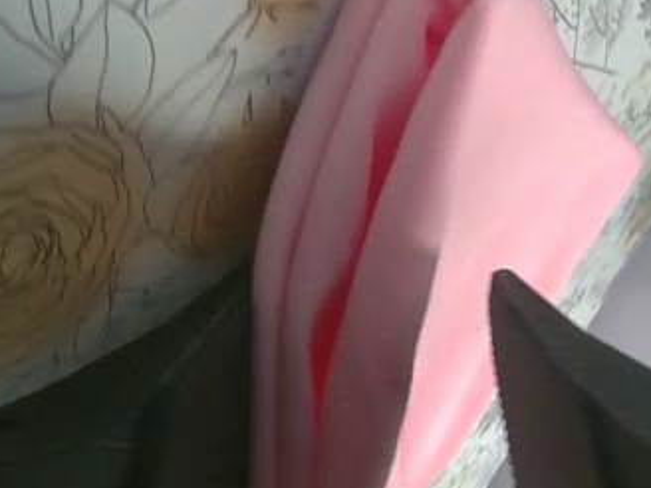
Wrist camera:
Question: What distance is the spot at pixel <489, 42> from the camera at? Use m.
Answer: Approximately 0.131 meters.

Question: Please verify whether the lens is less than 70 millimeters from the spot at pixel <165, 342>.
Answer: Nope.

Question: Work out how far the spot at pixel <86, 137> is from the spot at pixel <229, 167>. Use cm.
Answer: Approximately 3.1 centimeters.

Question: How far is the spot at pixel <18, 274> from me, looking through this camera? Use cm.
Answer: Approximately 10.4 centimeters.

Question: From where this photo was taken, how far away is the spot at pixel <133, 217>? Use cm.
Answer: Approximately 11.5 centimeters.

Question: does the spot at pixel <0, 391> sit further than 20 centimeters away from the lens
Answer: Nope.

